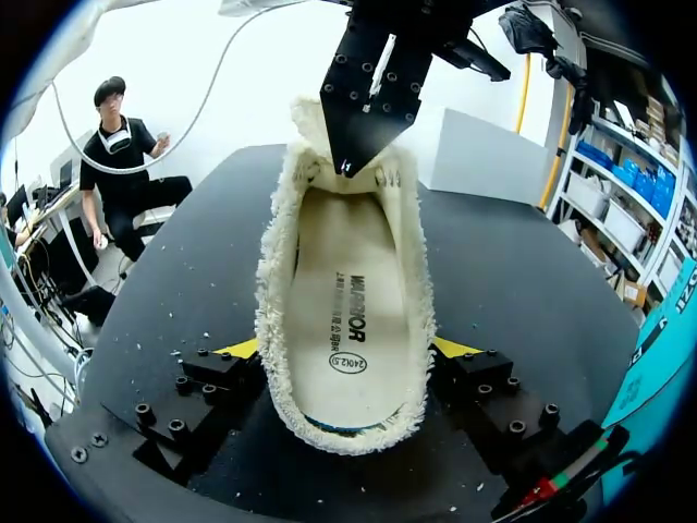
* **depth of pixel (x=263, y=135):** 122 centimeters
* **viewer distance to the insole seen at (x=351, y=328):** 12 centimeters
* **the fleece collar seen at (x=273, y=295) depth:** 9 centimeters
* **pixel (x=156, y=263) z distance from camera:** 17 centimeters
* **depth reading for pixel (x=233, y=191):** 30 centimeters
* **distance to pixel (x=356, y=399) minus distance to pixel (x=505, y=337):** -5 centimeters
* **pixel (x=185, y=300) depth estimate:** 14 centimeters
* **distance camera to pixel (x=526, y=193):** 38 centimeters
